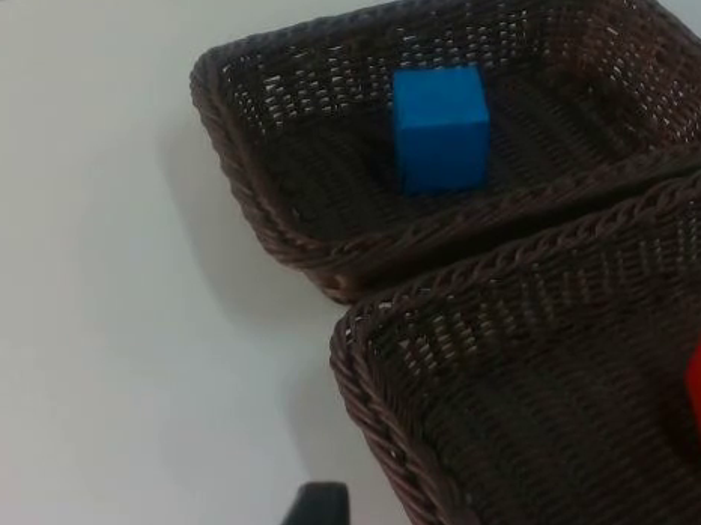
### Confirm or deny: the blue cube is wider than 10 centimetres. True or false?
False.

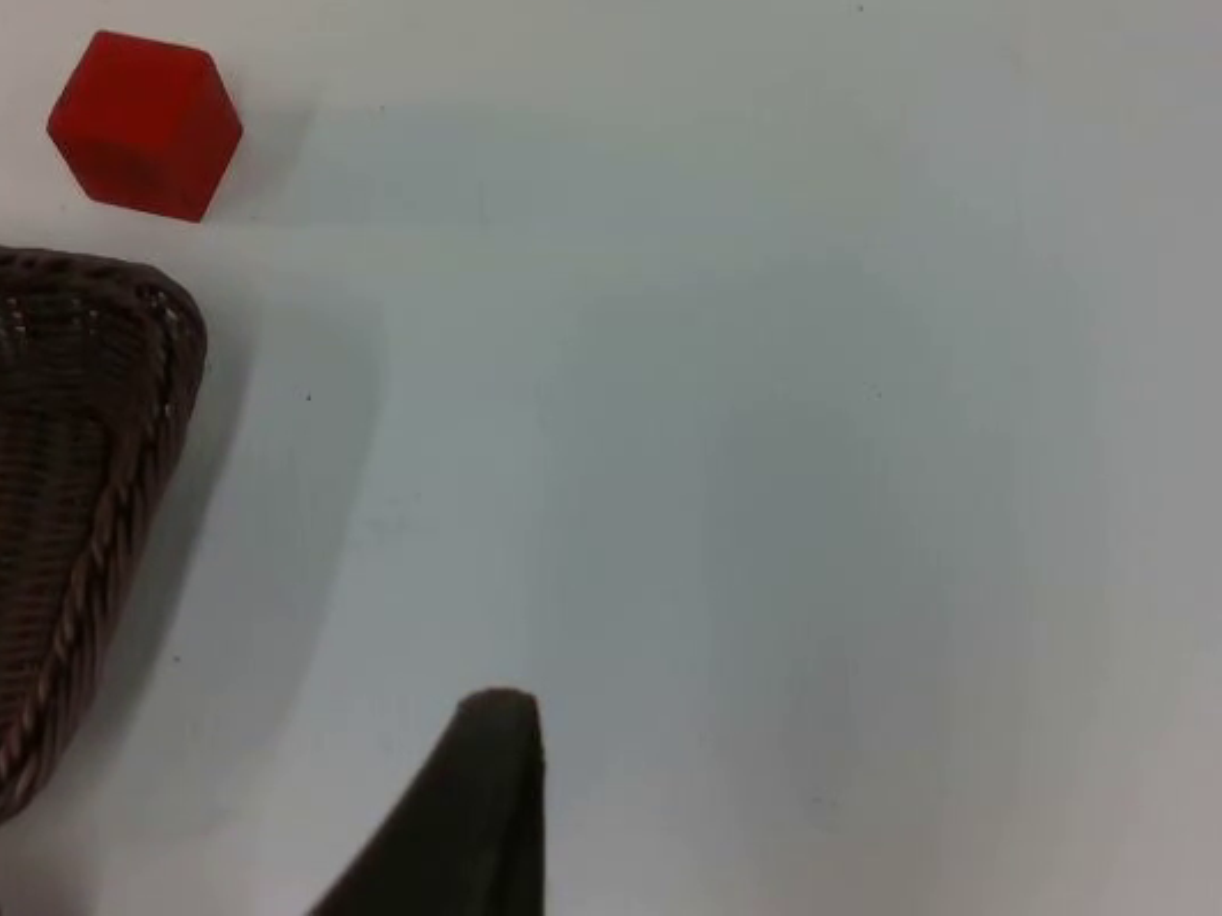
### Confirm or deny: the red cube is wider than 4 centimetres. True or false?
True.

